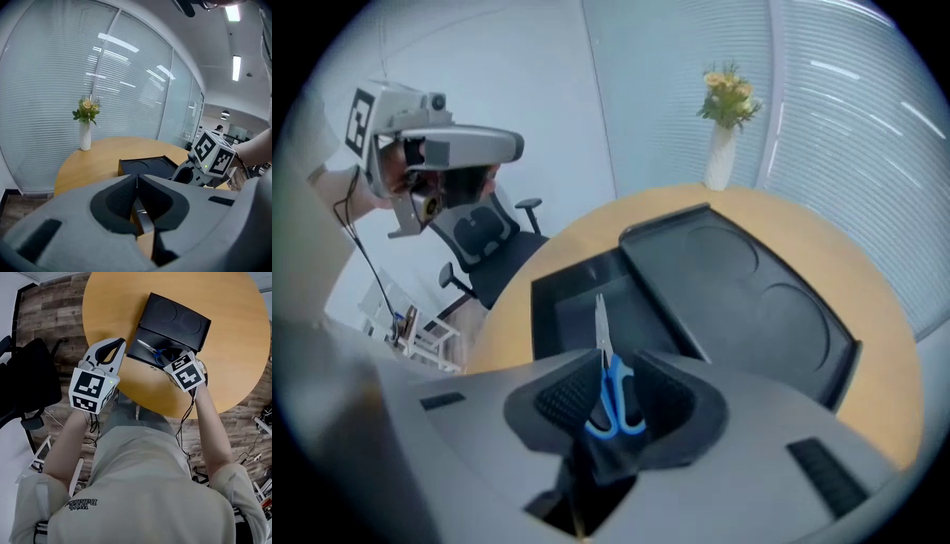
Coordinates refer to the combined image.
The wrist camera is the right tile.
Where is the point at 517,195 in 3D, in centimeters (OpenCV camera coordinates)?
(-73.2, -57.1, 105.5)

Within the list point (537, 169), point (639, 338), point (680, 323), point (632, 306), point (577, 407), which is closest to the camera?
point (577, 407)

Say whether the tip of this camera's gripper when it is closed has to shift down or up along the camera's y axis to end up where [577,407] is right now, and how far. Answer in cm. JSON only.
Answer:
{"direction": "down", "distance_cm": 2.6}

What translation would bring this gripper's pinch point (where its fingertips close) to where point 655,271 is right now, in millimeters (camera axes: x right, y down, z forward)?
(46, -52, 38)

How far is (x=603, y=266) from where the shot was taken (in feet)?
0.630

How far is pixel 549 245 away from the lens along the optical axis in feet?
0.991

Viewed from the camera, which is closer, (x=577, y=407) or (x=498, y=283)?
(x=577, y=407)

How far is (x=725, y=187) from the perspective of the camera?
0.403m

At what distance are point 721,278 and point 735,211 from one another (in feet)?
0.999

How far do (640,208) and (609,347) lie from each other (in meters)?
0.307

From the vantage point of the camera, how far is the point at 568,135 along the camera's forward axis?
978 millimetres

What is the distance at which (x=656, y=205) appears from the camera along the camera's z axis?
360 millimetres

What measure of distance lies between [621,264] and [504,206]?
1.286 metres

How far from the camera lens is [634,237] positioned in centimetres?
17.6

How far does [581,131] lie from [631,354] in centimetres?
146.3

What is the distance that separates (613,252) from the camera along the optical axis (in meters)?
0.181

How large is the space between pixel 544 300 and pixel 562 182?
1.295m

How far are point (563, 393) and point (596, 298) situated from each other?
0.136 metres

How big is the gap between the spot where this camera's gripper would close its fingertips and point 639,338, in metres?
0.067

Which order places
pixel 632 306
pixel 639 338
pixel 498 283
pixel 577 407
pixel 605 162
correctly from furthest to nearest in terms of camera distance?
pixel 605 162 > pixel 498 283 > pixel 632 306 > pixel 639 338 > pixel 577 407

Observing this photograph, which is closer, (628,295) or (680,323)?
(680,323)

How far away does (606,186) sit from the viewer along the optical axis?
1.386 m

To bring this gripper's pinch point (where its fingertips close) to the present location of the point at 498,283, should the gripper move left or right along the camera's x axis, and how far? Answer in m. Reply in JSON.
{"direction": "left", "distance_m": 0.553}

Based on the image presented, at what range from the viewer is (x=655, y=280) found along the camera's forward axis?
138 millimetres

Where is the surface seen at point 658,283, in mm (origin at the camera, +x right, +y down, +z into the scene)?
(39, 11, 136)

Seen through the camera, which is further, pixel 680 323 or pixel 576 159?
pixel 576 159

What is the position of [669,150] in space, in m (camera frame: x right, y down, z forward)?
(0.309, -0.666, 0.739)
